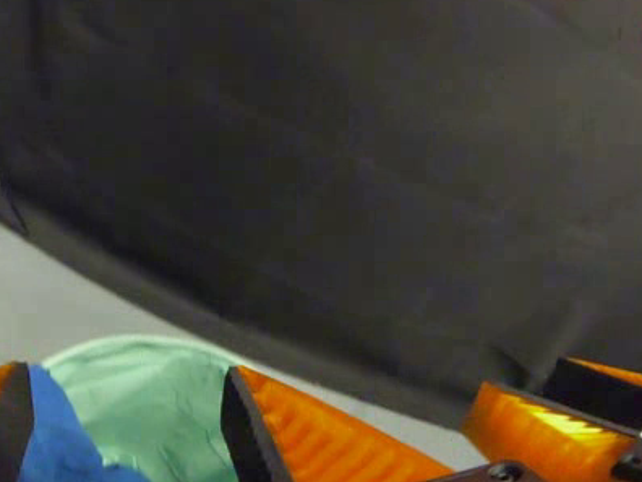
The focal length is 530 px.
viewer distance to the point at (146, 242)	99cm
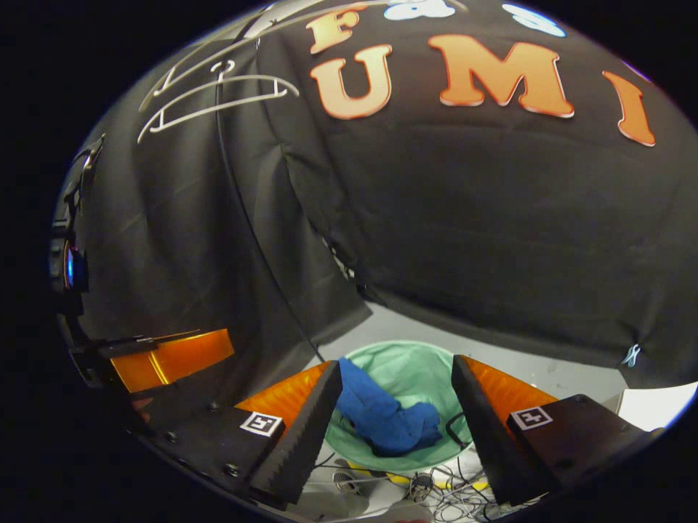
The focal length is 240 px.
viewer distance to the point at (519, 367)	73cm
